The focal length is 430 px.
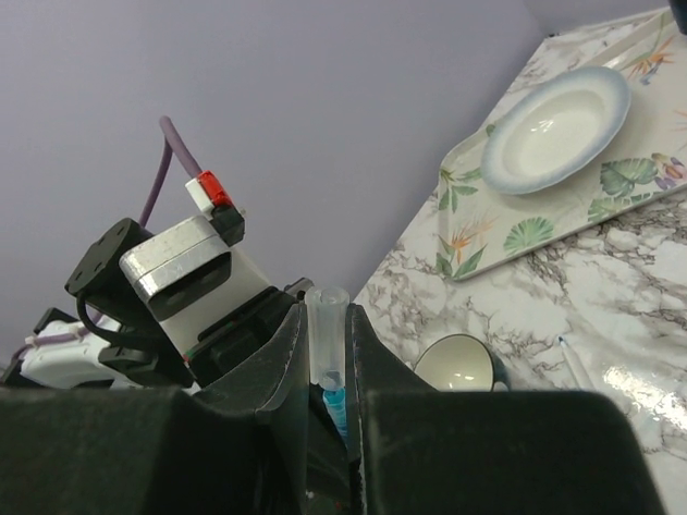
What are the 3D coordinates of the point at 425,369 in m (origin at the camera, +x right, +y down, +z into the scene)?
(0.097, 0.134, 0.507)

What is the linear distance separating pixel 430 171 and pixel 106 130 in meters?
0.56

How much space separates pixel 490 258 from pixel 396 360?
0.54 meters

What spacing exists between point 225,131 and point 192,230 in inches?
21.47

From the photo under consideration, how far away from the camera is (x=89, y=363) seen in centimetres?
37.8

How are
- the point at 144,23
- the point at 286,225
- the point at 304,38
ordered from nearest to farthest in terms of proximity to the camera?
the point at 144,23 → the point at 304,38 → the point at 286,225

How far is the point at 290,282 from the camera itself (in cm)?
80.1

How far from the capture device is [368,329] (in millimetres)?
116

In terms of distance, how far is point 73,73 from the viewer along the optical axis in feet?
1.94

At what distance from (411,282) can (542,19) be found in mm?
559

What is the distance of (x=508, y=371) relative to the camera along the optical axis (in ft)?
1.60

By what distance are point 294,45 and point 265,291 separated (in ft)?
1.88

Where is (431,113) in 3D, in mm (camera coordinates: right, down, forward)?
(164, -267, 792)

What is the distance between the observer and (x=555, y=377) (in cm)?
44.3

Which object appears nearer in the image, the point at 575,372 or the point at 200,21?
the point at 575,372

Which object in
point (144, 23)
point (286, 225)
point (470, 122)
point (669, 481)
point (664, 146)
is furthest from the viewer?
point (470, 122)

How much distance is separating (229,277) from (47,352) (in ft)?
1.06

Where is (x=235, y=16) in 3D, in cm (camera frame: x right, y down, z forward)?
(-16.2, -36.1, 63.9)

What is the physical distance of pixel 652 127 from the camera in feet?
1.65

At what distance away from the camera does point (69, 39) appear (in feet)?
1.89

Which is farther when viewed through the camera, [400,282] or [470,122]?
[470,122]

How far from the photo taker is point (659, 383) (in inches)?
14.50

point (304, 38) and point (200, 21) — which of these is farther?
point (304, 38)
